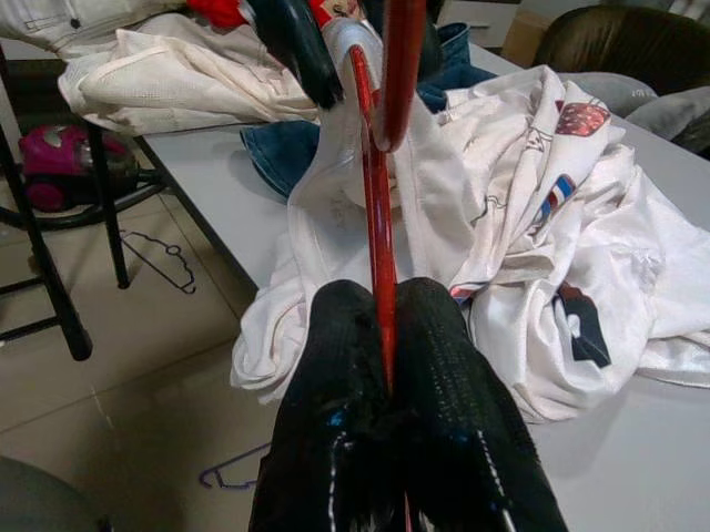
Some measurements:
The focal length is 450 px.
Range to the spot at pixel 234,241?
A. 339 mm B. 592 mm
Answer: A
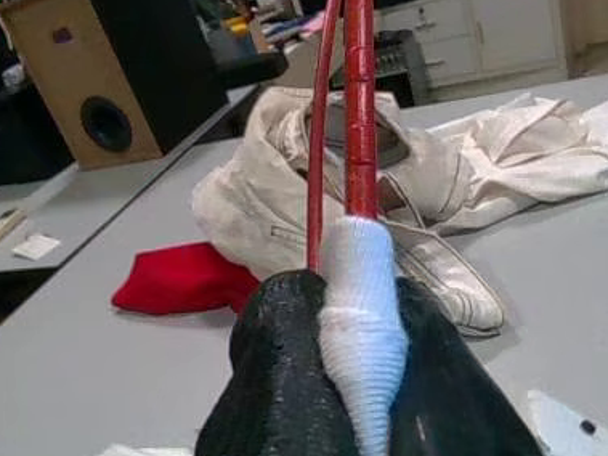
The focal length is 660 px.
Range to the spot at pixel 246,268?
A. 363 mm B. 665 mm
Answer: B
